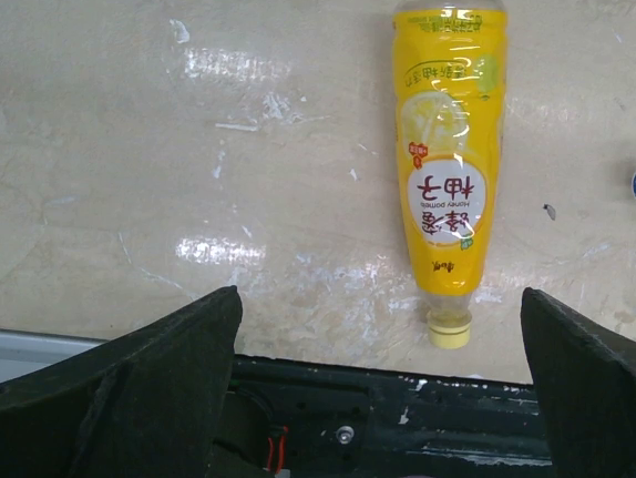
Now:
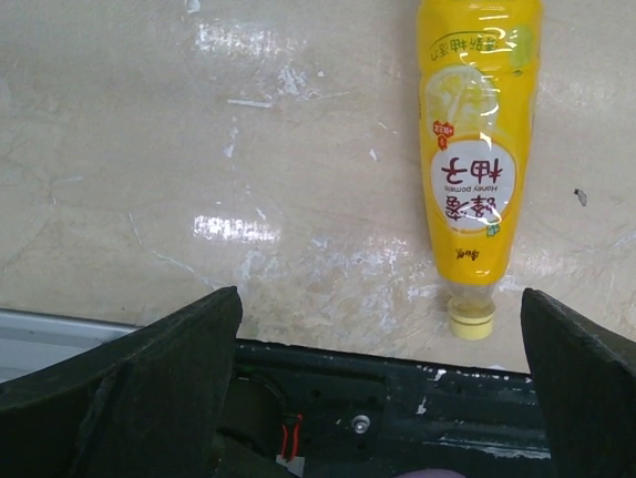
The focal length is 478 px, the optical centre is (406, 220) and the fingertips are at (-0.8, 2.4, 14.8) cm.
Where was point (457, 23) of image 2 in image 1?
[428, 53]
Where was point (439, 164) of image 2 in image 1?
[415, 182]
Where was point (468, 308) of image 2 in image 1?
[446, 318]
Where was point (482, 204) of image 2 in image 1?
[456, 219]
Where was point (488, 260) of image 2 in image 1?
[462, 271]
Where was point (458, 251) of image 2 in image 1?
[434, 263]
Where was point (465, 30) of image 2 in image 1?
[437, 59]
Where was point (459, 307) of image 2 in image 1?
[437, 318]
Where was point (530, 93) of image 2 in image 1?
[497, 116]
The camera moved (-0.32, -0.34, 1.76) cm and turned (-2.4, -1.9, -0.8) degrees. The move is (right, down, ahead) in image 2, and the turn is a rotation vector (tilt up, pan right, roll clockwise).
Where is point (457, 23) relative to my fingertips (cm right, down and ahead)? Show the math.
Match in image 1: (428, 53)
Lens distortion: small
With the camera's turn undone = (428, 53) rotated by (2.4, 1.9, 0.8) degrees = (447, 30)
Disparity in x = 447 − 457 = -10 px
Pixels from centre = 447 − 406 = 41 px
Depth = (focal length × move right − pixels from centre × move ahead) ÷ disparity = (478 × (-0.32) − 41 × 1.76) ÷ (-10) = (-152.96 − 72.16) ÷ (-10) = -225.12 ÷ (-10) = 22.5 cm
Right of the camera = (x − centre x) × depth ÷ focal length = (457 − 406) × 22.5 ÷ 478 = 2.4 cm
Down from the camera = (y − centre y) × depth ÷ focal length = (23 − 220) × 22.5 ÷ 478 = -9.3 cm
Offset = (right, down, depth) − fingertips = (2.4, -9.3, 22.5) − (-0.8, 2.4, 14.8) = (3.2, -11.7, 7.7) cm
Would closing now pinch that exact spot? no
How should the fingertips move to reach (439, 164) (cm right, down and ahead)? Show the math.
Match in image 1: (415, 182)
Lens distortion: small
With the camera's turn undone = (415, 182) rotated by (2.4, 1.9, 0.8) degrees = (432, 162)
Disparity in x = 432 − 439 = -7 px, too small to triangulate
Estimated depth ≈ 25.9 cm
Right of the camera = (x − centre x) × depth ÷ focal length = (439 − 406) × 25.9 ÷ 478 = 1.8 cm
Down from the camera = (y − centre y) × depth ÷ focal length = (164 − 220) × 25.9 ÷ 478 = -3.0 cm
Offset = (right, down, depth) − fingertips = (1.8, -3.0, 25.9) − (-0.8, 2.4, 14.8) = (2.6, -5.4, 11.1) cm
Would closing now pinch that exact spot? no
